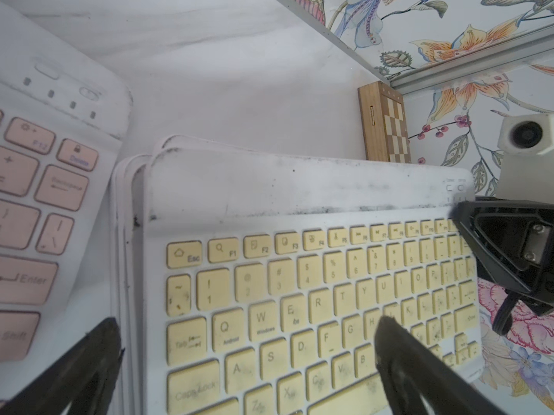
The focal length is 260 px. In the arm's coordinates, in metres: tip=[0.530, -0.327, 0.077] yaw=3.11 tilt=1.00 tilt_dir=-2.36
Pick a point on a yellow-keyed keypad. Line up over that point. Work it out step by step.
Yellow-keyed keypad: pixel (303, 301)
Spot straight below the gripper: (214, 321)
Offset right in the image ≈ 0.043 m
Offset up in the image ≈ 0.003 m
Image right, in the arm's axes = (cos(yaw), sin(yaw)) = (cos(3.11), sin(3.11)) = (-1.000, 0.032)
Image up, in the arm's axes = (-sin(yaw), cos(yaw)) = (-0.032, -1.000)
Move = offset right · image right + offset up · image up = 0.043 · (-1.000, 0.032) + 0.003 · (-0.032, -1.000) = (-0.043, -0.002) m
Goal = tip + move = (0.530, -0.327) + (-0.043, -0.002) = (0.487, -0.329) m
Length of the move = √((-0.043)² + (-0.002)²) = 0.043 m
Already lined up (within 0.02 m)? 0.043 ≥ 0.02, so no
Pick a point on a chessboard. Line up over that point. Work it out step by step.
Chessboard: pixel (389, 127)
Spot straight below the gripper: (214, 321)
Offset right in the image ≈ 0.312 m
Offset up in the image ≈ 0.175 m
Image right, in the arm's axes = (cos(yaw), sin(yaw)) = (cos(3.11), sin(3.11)) = (-1.000, 0.032)
Image up, in the arm's axes = (-sin(yaw), cos(yaw)) = (-0.032, -1.000)
Move = offset right · image right + offset up · image up = 0.312 · (-1.000, 0.032) + 0.175 · (-0.032, -1.000) = (-0.318, -0.165) m
Goal = tip + move = (0.530, -0.327) + (-0.318, -0.165) = (0.212, -0.492) m
Length of the move = √((-0.318)² + (-0.165)²) = 0.358 m
Already lined up (within 0.02 m)? 0.358 ≥ 0.02, so no
